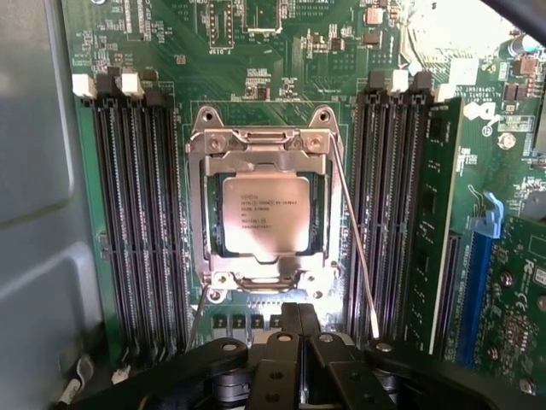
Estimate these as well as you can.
How far off is the spot at x=358, y=237 from the spot at x=143, y=118?
A: 1.4 in B: 2.1 in C: 3.2 in D: 4.8 in
D

Of the spot at x=423, y=97 and the spot at x=184, y=345, which lies nearer to the camera?
A: the spot at x=423, y=97 B: the spot at x=184, y=345
A

Roughly how far is the spot at x=283, y=190 from the spot at x=423, y=97 in the actual scene?
A: 0.9 in B: 0.5 in C: 1.6 in D: 3.0 in
D

